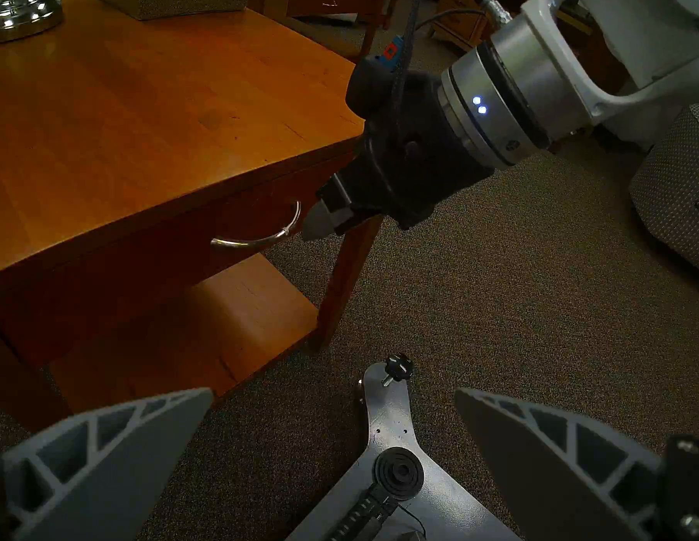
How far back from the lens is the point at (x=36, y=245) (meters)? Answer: 0.207
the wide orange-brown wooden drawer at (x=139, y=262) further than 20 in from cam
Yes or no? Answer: no
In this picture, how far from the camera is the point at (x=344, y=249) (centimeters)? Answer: 68.1
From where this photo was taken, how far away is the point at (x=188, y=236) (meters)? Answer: 0.306
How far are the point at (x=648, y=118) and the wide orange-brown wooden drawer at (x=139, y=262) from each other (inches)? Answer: 120.3
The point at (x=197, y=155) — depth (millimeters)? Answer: 305
